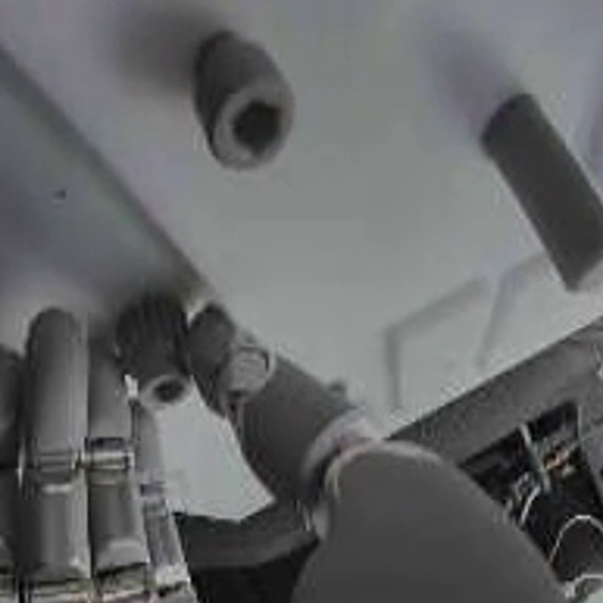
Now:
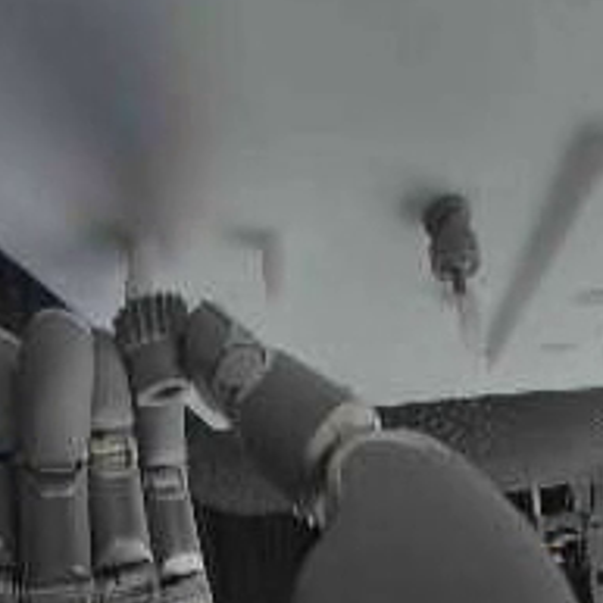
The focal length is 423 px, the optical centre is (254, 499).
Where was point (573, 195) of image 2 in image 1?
[394, 353]
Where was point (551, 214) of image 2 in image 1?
[389, 358]
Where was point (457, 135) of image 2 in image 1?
[322, 368]
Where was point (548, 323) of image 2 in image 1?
[422, 387]
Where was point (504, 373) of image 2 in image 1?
[417, 409]
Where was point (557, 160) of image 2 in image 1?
[379, 343]
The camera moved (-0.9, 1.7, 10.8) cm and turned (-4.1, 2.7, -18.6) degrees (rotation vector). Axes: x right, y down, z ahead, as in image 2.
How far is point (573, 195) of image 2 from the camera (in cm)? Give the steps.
In image 1: (394, 353)
Lens distortion: too large to triangulate
Depth: about 8.0 cm
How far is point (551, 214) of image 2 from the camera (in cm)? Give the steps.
In image 1: (389, 358)
Lens distortion: too large to triangulate
Depth: about 9.2 cm
